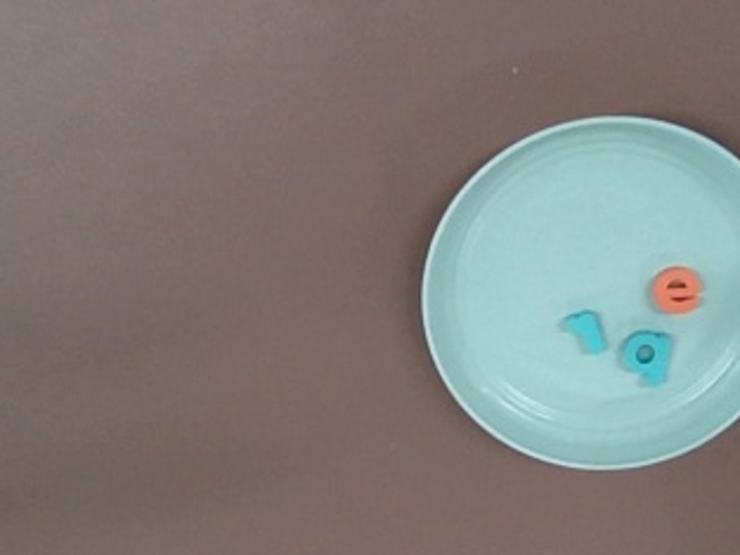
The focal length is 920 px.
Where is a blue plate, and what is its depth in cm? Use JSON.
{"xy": [566, 227], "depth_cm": 49.4}
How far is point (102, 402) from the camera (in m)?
0.56
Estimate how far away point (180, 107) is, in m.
0.49
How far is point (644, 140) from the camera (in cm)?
46.7
